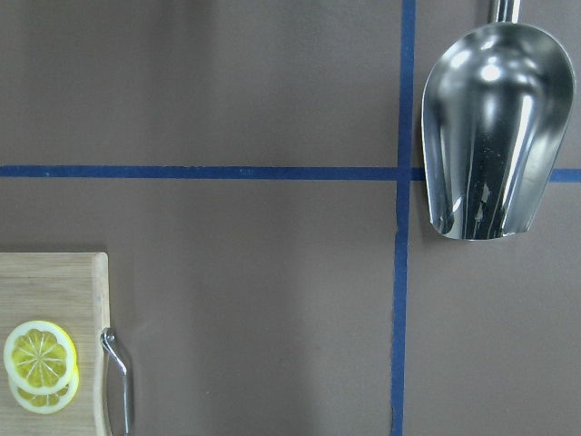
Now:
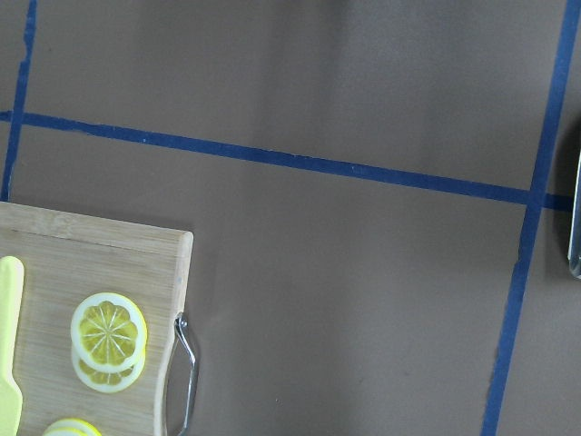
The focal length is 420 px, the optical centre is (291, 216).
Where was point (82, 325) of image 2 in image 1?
[14, 355]
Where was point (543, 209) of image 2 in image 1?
[411, 182]
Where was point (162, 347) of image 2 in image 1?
[92, 362]
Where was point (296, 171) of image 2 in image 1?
[191, 181]
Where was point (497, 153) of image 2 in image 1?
[365, 138]
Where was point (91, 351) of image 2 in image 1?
[26, 378]
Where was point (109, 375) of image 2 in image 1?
[47, 397]
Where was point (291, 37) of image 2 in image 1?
[167, 60]
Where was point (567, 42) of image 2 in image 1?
[409, 30]
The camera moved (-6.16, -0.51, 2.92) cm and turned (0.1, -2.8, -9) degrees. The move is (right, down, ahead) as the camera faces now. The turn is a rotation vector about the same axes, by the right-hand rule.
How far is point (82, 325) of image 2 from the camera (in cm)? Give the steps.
Same point in image 1: (14, 355)
Lens distortion: small
With the camera's turn undone = (14, 355) rotated by (-0.1, 2.8, 9) degrees = (25, 309)
Parallax in x = 25 - 82 = -57 px
Pixels from centre = 25 - 291 = -266 px
Depth = (focal length · move right - pixels from centre · move ahead) / parallax = (420 · (-6.16) - (-266) · 2.92) / (-57) = (-2587.2 - (-776.72)) / (-57) = -1810.48 / (-57) = 31.8 cm
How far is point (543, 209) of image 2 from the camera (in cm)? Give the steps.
Same point in image 1: (411, 182)
Lens distortion: small
With the camera's turn undone = (411, 182) rotated by (-0.1, 2.8, 9) degrees = (437, 203)
Parallax in x = 437 - 543 = -106 px
Pixels from centre = 437 - 291 = 146 px
Depth = (focal length · move right - pixels from centre · move ahead) / parallax = (420 · (-6.16) - 146 · 2.92) / (-106) = (-2587.2 - 426.32) / (-106) = -3013.52 / (-106) = 28.4 cm
